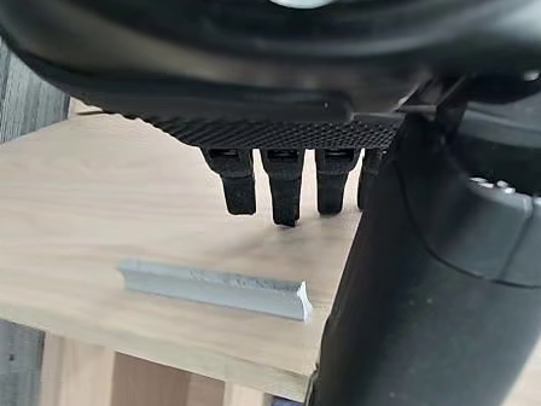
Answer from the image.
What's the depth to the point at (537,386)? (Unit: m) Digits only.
0.094
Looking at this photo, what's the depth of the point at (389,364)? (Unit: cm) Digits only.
6.3
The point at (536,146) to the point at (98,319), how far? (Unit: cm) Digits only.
15.7
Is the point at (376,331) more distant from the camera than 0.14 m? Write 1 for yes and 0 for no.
0
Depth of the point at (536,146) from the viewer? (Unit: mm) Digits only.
51
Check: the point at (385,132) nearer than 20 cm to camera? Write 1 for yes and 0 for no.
1
